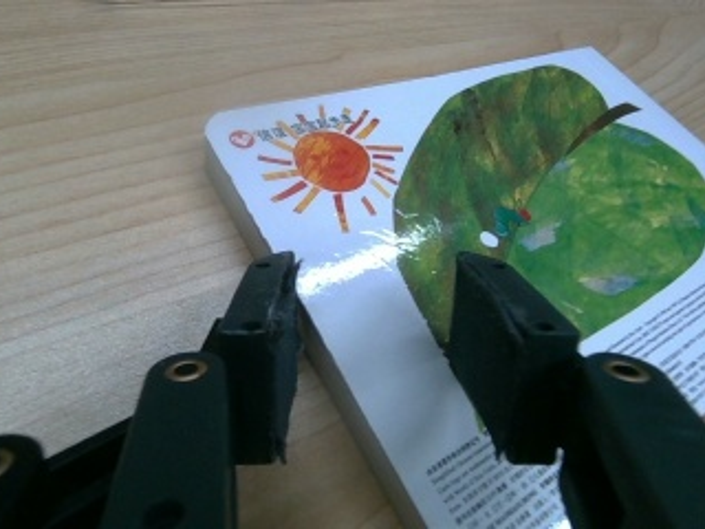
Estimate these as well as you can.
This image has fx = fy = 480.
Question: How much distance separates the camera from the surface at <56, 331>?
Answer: The depth of the surface at <56, 331> is 0.099 m.

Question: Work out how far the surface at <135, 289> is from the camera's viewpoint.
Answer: From the viewpoint of this photo, the surface at <135, 289> is 0.110 m away.

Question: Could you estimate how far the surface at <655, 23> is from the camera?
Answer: In this image, the depth of the surface at <655, 23> is roughly 0.296 m.

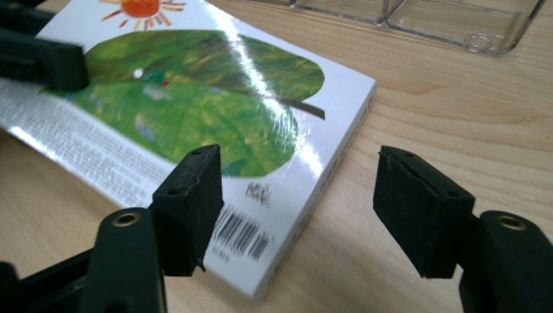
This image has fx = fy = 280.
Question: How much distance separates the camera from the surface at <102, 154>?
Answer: The depth of the surface at <102, 154> is 0.143 m.

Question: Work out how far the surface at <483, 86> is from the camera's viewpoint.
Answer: From the viewpoint of this photo, the surface at <483, 86> is 0.164 m away.

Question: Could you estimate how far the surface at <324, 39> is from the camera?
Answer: In this image, the depth of the surface at <324, 39> is roughly 0.215 m.

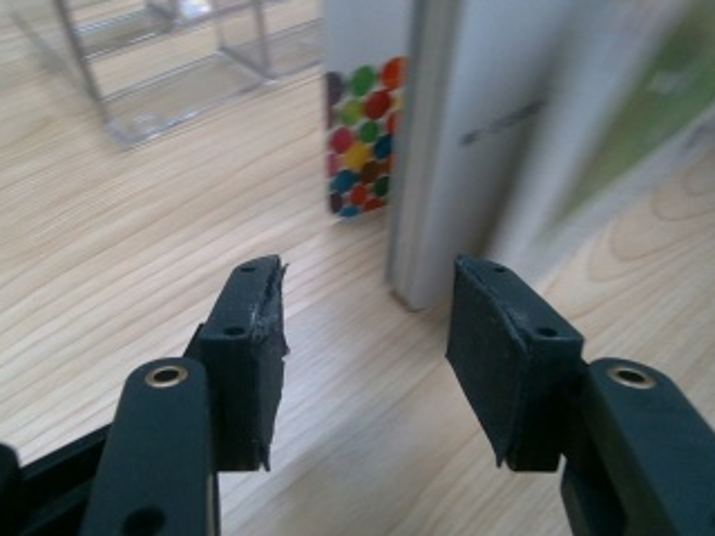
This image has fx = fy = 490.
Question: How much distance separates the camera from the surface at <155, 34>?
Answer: The depth of the surface at <155, 34> is 0.279 m.

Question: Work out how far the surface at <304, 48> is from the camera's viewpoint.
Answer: From the viewpoint of this photo, the surface at <304, 48> is 0.270 m away.

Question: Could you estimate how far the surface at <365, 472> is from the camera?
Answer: In this image, the depth of the surface at <365, 472> is roughly 0.122 m.

